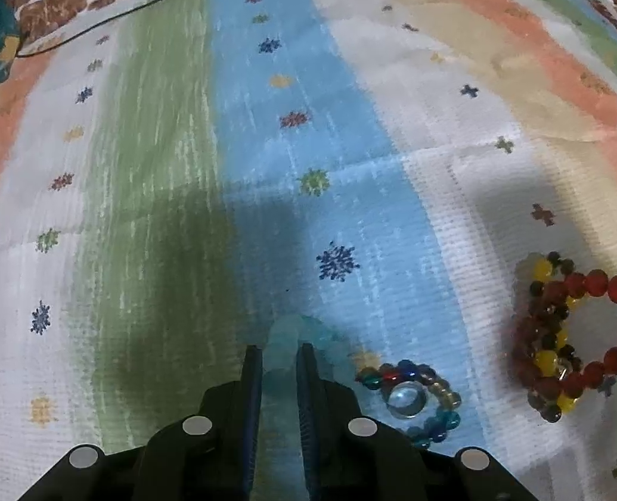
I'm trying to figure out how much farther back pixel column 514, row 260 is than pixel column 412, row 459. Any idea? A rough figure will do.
5 inches.
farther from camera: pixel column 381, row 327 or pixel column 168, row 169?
Pixel column 168, row 169.
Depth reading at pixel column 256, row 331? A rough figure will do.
7 inches.
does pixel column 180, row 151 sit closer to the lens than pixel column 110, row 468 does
No.
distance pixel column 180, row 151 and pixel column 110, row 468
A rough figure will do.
9 inches.
